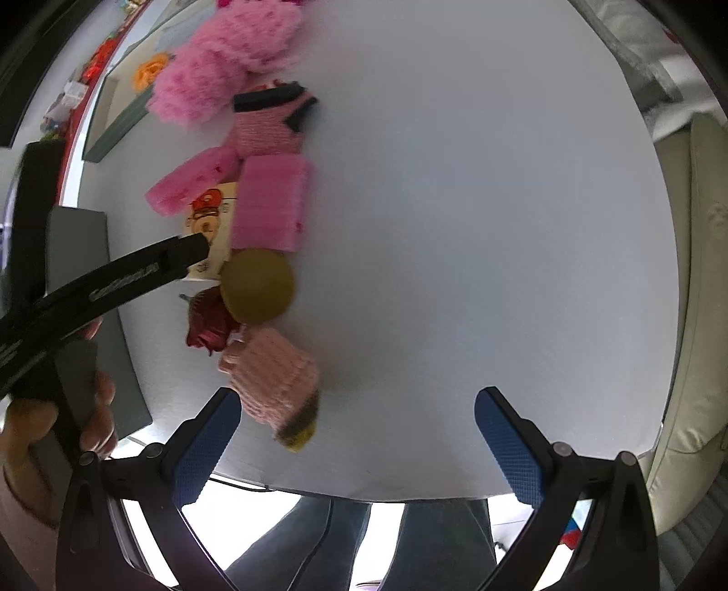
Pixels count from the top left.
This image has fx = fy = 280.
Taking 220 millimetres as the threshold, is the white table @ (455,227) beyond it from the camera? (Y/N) N
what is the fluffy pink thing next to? it's next to a knitted pink item with a dark band, near the top left of the table.
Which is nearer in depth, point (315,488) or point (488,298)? point (488,298)
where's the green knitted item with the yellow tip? the knitted item with the yellow tip is pink, not green; it's at the near end of the row of things on the table
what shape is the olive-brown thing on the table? round
